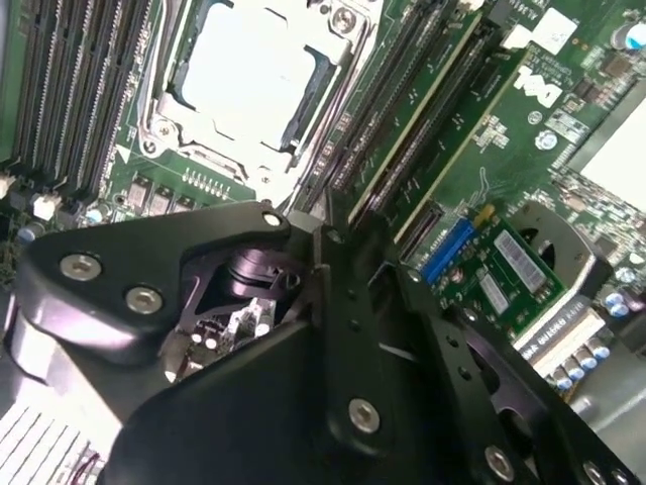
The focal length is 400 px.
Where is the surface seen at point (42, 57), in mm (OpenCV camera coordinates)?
(-109, -72, 155)

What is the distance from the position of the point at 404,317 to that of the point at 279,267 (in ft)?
0.122

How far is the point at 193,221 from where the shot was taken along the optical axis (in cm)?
9.7

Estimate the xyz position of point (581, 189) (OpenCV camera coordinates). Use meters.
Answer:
(0.117, -0.022, 0.178)

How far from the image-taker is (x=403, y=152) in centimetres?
17.0

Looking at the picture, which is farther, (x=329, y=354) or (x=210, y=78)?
(x=210, y=78)

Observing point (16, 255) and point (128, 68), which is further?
point (16, 255)

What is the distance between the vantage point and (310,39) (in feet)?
0.482

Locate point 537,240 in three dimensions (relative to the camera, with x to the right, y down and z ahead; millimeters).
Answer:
(78, 1, 144)

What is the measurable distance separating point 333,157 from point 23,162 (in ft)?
0.447

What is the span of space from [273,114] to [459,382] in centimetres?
12.1

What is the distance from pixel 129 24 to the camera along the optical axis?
15.0 centimetres

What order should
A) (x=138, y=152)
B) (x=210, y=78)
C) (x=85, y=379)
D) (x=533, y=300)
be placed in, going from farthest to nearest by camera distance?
(x=138, y=152), (x=210, y=78), (x=533, y=300), (x=85, y=379)

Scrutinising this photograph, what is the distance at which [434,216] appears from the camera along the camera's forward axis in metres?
0.180

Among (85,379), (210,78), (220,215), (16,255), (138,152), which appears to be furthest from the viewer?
(16,255)

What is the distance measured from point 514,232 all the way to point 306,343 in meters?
0.106

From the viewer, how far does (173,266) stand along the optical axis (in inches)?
3.16

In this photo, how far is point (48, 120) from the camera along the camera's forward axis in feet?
0.545

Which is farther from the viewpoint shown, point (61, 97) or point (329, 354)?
point (61, 97)

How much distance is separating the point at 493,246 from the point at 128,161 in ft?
0.526

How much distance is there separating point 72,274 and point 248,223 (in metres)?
0.048

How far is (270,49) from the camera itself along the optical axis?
0.148m

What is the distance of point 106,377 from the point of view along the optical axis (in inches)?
2.53
